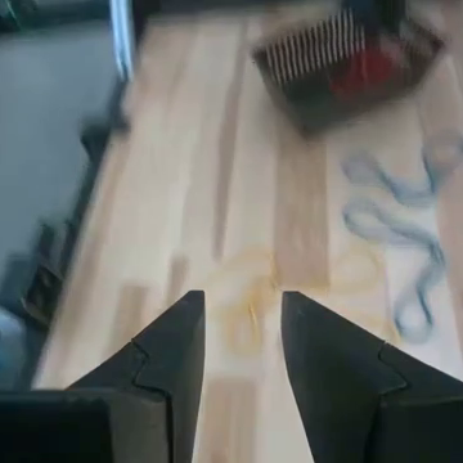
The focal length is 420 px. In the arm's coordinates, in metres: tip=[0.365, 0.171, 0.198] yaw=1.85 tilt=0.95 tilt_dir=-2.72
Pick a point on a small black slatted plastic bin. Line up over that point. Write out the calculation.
Small black slatted plastic bin: at (338, 64)
Going straight down, the gripper lands at: (281, 427)
Offset right in the image ≈ 0.099 m
Offset up in the image ≈ 0.360 m
Image right, in the arm's axes = (cos(yaw), sin(yaw)) = (cos(1.85), sin(1.85)) = (-0.276, 0.961)
Image up, in the arm's axes = (-sin(yaw), cos(yaw)) = (-0.961, -0.276)
Move = offset right × image right + offset up × image up = 0.099 × (-0.276, 0.961) + 0.360 × (-0.961, -0.276) = (-0.373, -0.004) m
Goal = tip + move = (0.365, 0.171) + (-0.373, -0.004) = (-0.008, 0.167) m
Distance to move = √((-0.373)² + (-0.004)²) = 0.373 m
Already lined up (within 0.02 m)? 0.373 ≥ 0.02, so no
